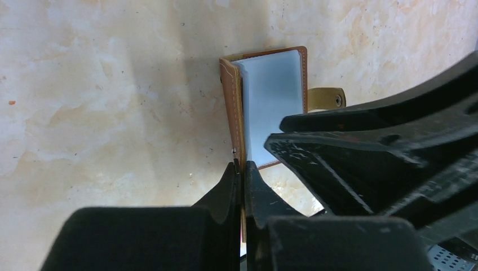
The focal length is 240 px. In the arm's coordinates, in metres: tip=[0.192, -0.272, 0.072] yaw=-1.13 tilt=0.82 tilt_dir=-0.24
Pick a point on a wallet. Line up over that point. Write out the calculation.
Wallet: at (268, 95)
Going straight down, the gripper lands at: (201, 143)
Gap right in the image ≈ 0.047 m
Gap up in the image ≈ 0.038 m
Image right, in the arm's axes = (cos(yaw), sin(yaw)) = (cos(-1.13), sin(-1.13)) = (0.427, -0.904)
Image up, in the arm's axes = (-sin(yaw), cos(yaw)) = (0.904, 0.427)
Move = gap right × image right + gap up × image up = 0.047 × (0.427, -0.904) + 0.038 × (0.904, 0.427) = (0.054, -0.026) m
New position = tip + move = (0.192, -0.272) + (0.054, -0.026) = (0.246, -0.298) m
Distance to move = √(0.054² + (-0.026)²) = 0.060 m
Already lined up (within 0.02 m)? 0.060 ≥ 0.02, so no
